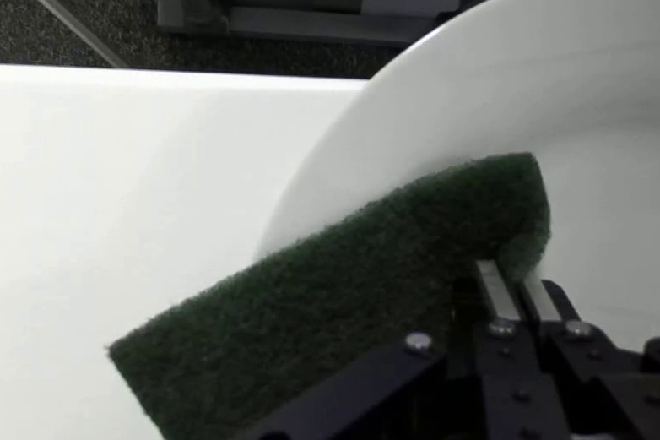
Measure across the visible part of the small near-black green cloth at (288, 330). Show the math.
True size ≈ 13.1 cm
Edge pixels: (144, 406), (546, 196)
Size in pixels = √((546 - 144)² + (406 - 196)²) = 454 px
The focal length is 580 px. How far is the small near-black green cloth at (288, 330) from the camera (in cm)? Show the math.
Depth = focal length × true size / size in pixels = 580 × 13.1 / 454 = 16.7 cm
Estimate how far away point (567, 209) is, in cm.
18.0
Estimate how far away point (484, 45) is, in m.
0.158
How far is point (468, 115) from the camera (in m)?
0.164
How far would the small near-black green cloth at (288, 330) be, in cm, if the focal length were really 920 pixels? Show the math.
Depth = focal length × true size / size in pixels = 920 × 13.1 / 454 = 26.5 cm
